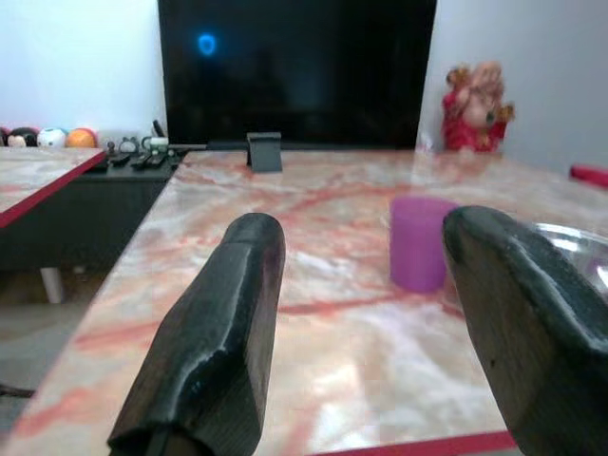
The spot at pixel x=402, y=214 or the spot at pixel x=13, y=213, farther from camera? spot at pixel x=13, y=213
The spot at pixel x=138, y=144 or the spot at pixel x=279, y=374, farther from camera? spot at pixel x=138, y=144
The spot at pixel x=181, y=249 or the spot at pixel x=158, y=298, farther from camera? spot at pixel x=181, y=249
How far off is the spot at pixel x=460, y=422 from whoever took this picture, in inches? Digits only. 9.4
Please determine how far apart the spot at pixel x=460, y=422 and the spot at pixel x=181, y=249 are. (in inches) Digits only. 13.2
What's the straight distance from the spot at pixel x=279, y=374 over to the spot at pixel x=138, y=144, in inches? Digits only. 60.3
